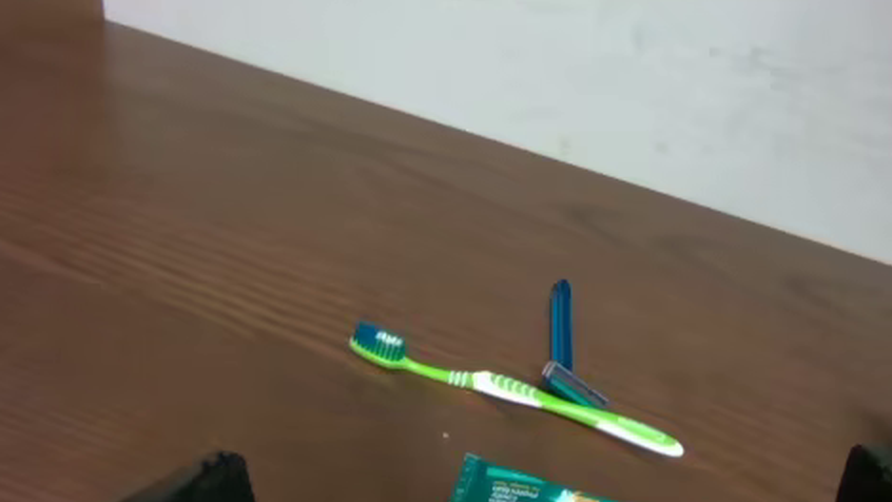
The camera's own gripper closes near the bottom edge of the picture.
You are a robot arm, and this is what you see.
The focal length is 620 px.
Does reaching the toothpaste mean moving the hand left or right?
a: right b: left
b: left
How far laterally do the gripper fingers have to travel to be aligned with the toothbrush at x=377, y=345?
a: right by 81 mm b: left by 81 mm
b: left by 81 mm
Would the toothbrush remain out ahead of the end effector after it moves 290 mm forward?
a: No b: Yes
a: No
